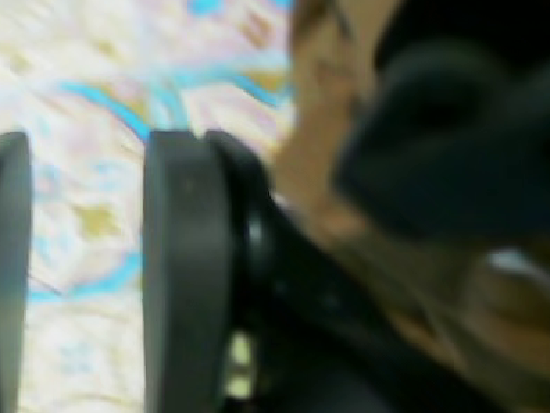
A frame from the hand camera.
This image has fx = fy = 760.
Prompt: which is nearer, the surface at (189, 266) or the surface at (197, 77)
Response: the surface at (189, 266)

Prompt: I want to know how far the surface at (227, 99) is from the surface at (199, 17).
Response: 4.0 cm

Prompt: The surface at (199, 17) is how far from the camera?
Response: 30.2 cm

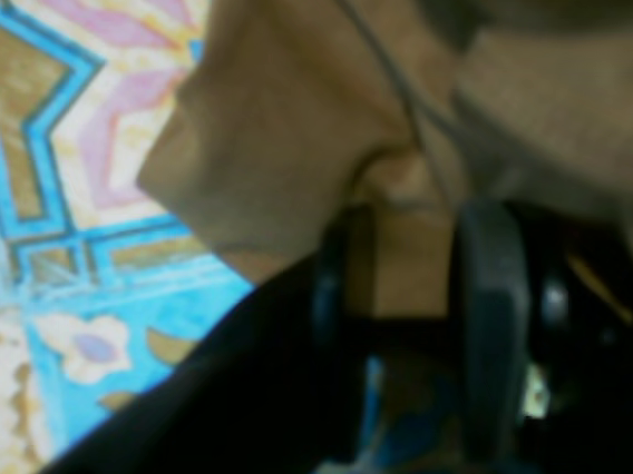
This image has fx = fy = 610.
Prompt: I want to know how far the surface at (112, 72) is from the surface at (289, 169).
Response: 4.3 cm

Prompt: The surface at (152, 29) is how far from the camera?
Response: 13.6 cm

